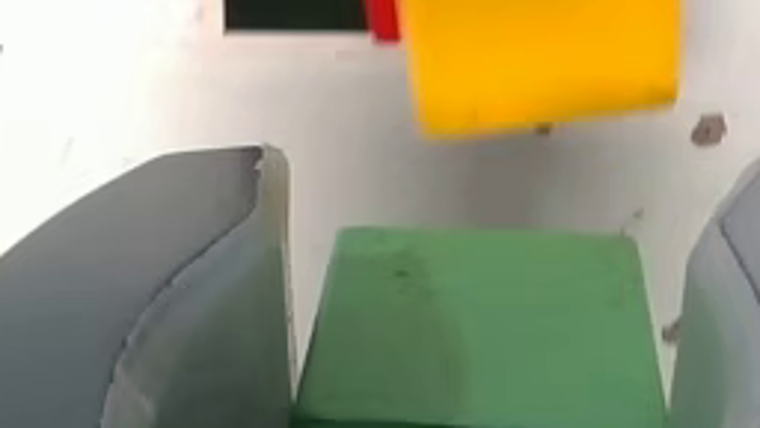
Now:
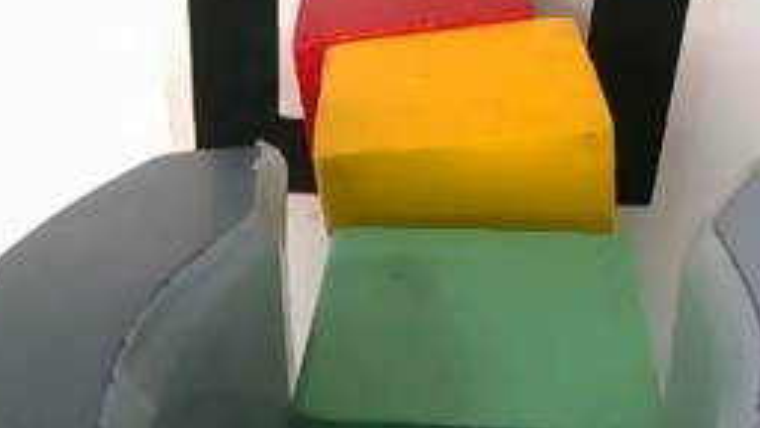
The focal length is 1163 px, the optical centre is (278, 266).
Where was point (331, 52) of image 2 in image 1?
out of view
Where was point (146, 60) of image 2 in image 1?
out of view
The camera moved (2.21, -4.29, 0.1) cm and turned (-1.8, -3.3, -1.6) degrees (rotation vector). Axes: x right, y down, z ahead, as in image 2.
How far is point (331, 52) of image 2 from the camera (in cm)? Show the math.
In image 1: out of view, so can't triangulate
Depth by eye ≈ 18.5 cm
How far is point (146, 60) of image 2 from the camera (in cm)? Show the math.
In image 1: out of view, so can't triangulate
Depth by eye ≈ 23.9 cm
